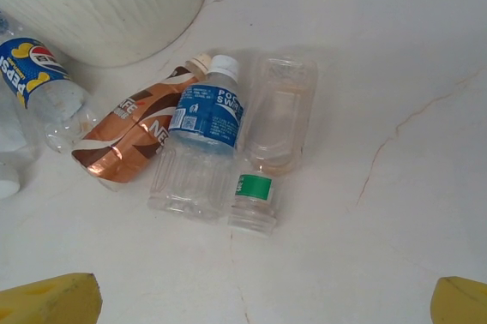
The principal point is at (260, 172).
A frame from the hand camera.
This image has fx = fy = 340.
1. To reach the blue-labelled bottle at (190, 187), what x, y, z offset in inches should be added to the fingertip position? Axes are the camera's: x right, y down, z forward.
(-2.7, -0.8, 9.2)
